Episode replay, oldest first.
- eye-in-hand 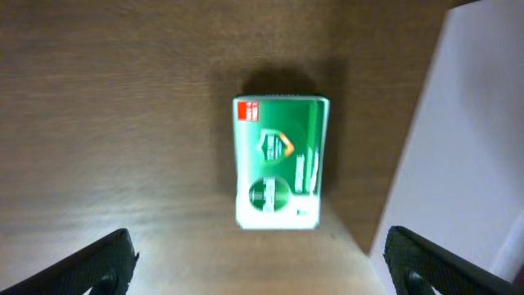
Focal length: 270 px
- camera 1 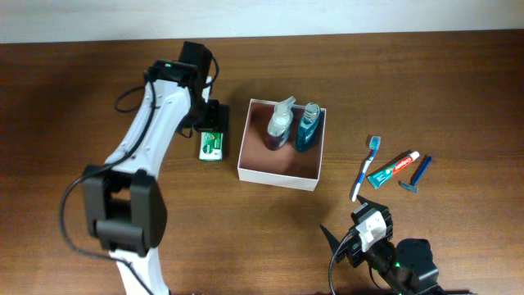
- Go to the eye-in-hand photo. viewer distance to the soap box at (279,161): 163 millimeters.
